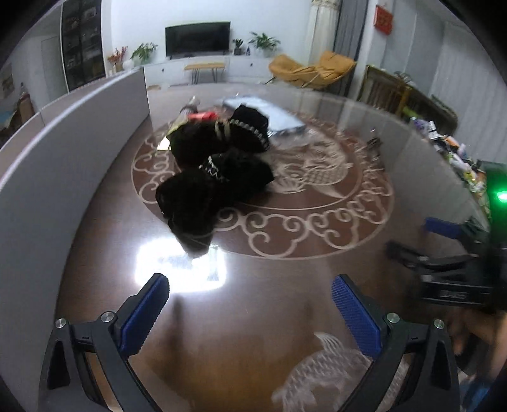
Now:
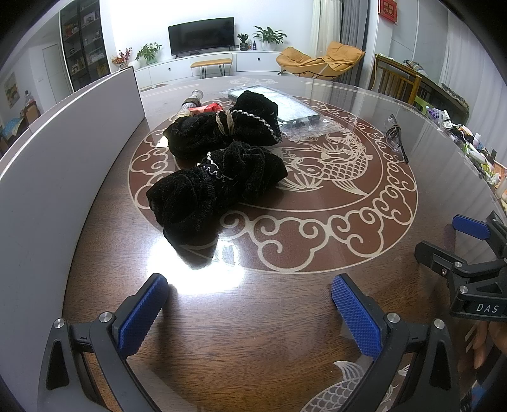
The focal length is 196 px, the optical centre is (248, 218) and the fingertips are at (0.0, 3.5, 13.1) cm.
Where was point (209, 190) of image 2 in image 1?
[210, 189]
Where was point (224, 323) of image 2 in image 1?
[220, 300]
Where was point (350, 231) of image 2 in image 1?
[327, 227]
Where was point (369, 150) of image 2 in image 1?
[349, 159]
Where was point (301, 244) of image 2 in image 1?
[284, 236]
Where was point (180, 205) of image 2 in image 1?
[186, 199]
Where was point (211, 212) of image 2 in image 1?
[210, 208]
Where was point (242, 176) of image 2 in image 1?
[237, 178]
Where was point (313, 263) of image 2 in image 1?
[294, 251]
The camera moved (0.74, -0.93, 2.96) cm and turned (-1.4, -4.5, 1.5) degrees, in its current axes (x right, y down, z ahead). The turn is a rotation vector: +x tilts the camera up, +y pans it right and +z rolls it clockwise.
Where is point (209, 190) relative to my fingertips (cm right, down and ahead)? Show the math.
Match in image 1: (210, 189)
Lens distortion: small
Without the rotation = (210, 189) rotated by (1.4, 4.5, -1.5) degrees = (225, 185)
Disparity in x = 225 − 209 = 16 px
Pixels from centre = 225 − 248 = -23 px
Depth = (focal length × move right − pixels from centre × move ahead) / disparity = (196 × 0.74 − (-23) × 2.96) / 16 = (145.04 − (-68.08)) / 16 = 213.12 / 16 = 13.3 cm
Right of the camera = (x − centre x) × depth / focal length = (209 − 248) × 13.3 / 196 = -2.6 cm
Down from the camera = (y − centre y) × depth / focal length = (190 − 218) × 13.3 / 196 = -1.9 cm
Offset = (right, down, depth) − fingertips = (-2.6, -1.9, 13.3) − (0.0, 3.5, 13.1) = (-2.6, -5.4, 0.2) cm
Would the fingertips close on that exact spot? no
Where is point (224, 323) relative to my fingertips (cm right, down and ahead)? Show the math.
Match in image 1: (220, 300)
Lens distortion: too large to triangulate
Depth by eye ≈ 11.3 cm
Right of the camera ≈ -1.6 cm
Down from the camera ≈ 6.8 cm
Offset = (right, down, depth) − fingertips = (-1.6, 6.8, 11.3) − (0.0, 3.5, 13.1) = (-1.6, 3.3, -1.8) cm
Would the fingertips close on that exact spot? no
